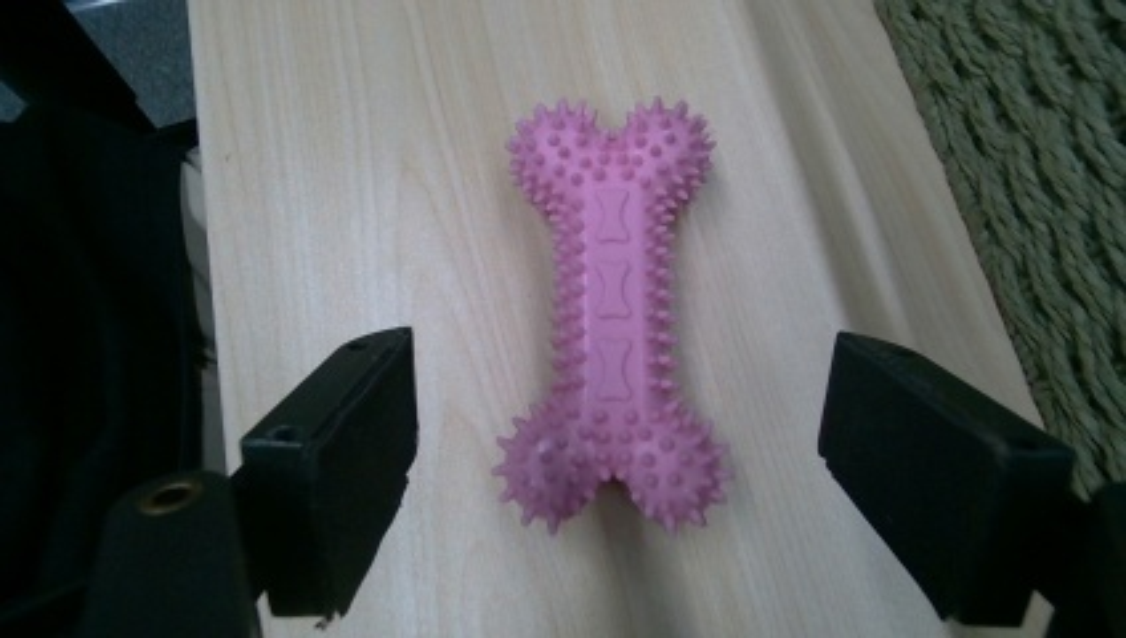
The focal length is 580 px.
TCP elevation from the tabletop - 0.060 metres
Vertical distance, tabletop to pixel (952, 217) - 0.000 metres
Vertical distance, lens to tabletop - 0.171 metres
